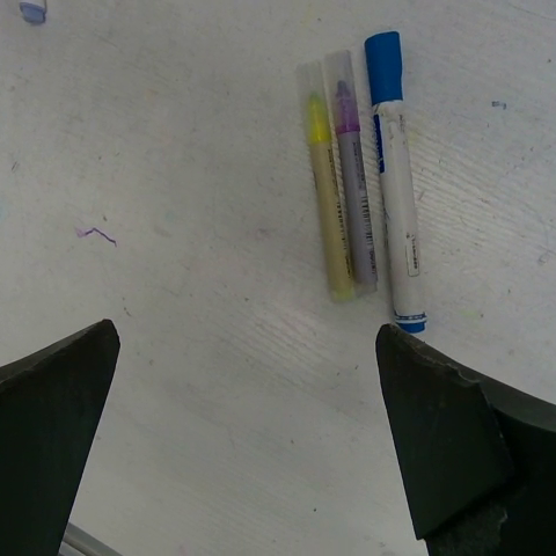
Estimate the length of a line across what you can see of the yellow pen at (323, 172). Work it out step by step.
Actual size ~ 12.2 cm
Endpoints: (308, 64), (342, 300)
Size in pixels = sqrt((342 - 308)**2 + (300 - 64)**2) = 238 px
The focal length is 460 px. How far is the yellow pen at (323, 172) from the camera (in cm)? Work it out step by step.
Distance = focal length * actual size / size in pixels = 460 * 12.2 / 238 = 23.6 cm
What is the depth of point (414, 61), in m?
0.22
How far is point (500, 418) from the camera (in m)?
0.08
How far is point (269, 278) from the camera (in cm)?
25.1
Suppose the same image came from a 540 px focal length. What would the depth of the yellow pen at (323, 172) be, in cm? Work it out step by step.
Distance = focal length * actual size / size in pixels = 540 * 12.2 / 238 = 27.7 cm
